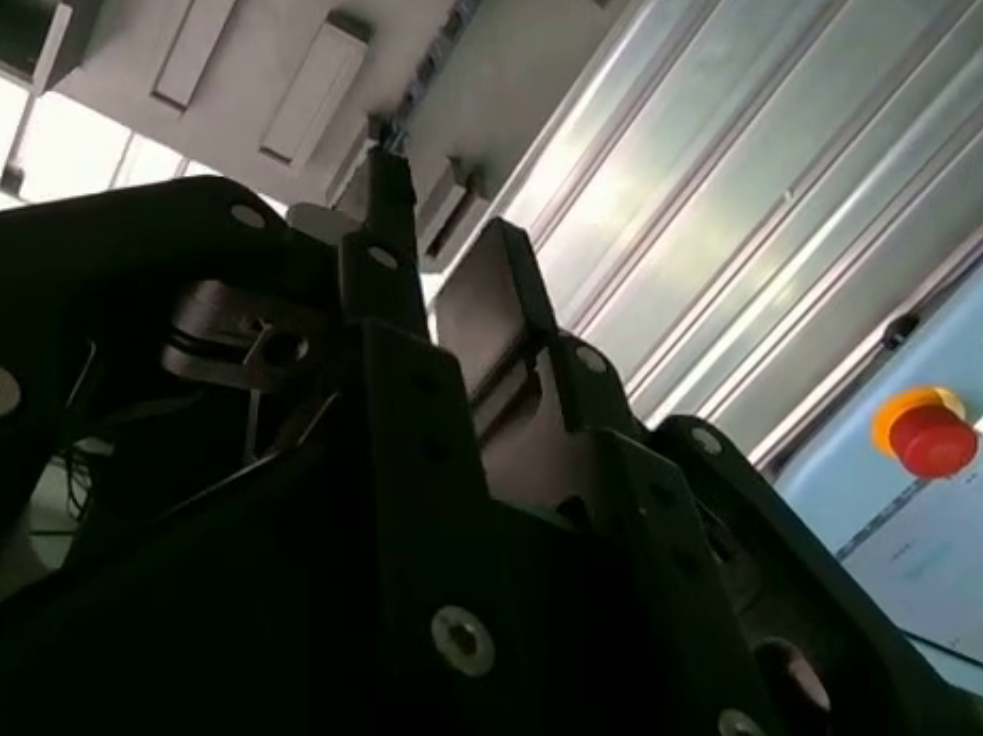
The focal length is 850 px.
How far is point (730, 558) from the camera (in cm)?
11.0
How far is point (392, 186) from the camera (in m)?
0.146
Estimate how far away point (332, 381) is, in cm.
10.0
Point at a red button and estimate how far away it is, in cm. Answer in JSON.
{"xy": [932, 443], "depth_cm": 33.0}
